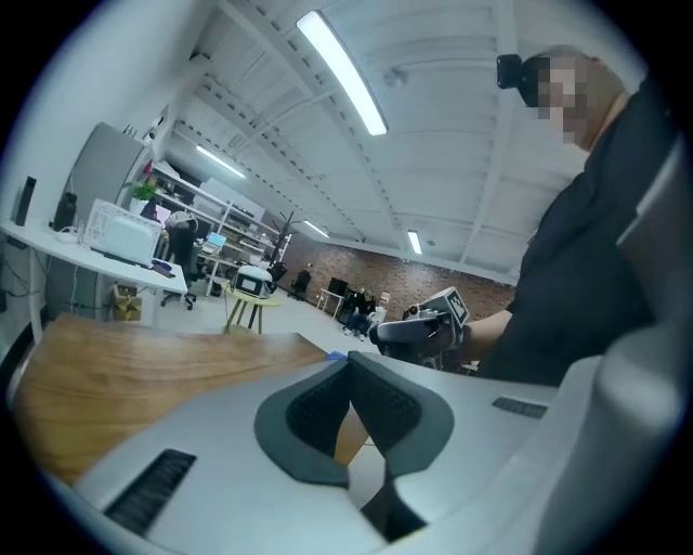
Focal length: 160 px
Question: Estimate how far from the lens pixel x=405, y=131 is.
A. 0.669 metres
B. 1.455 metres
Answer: B

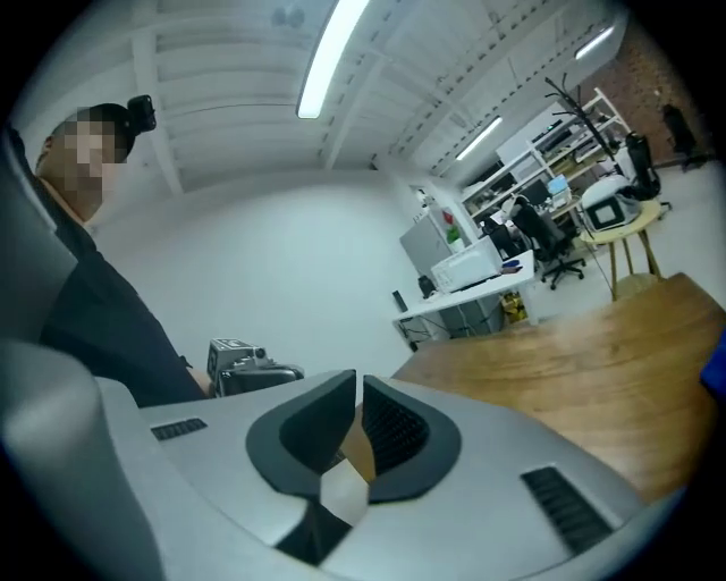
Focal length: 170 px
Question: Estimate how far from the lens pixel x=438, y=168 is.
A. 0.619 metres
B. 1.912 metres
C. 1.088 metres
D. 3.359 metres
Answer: D

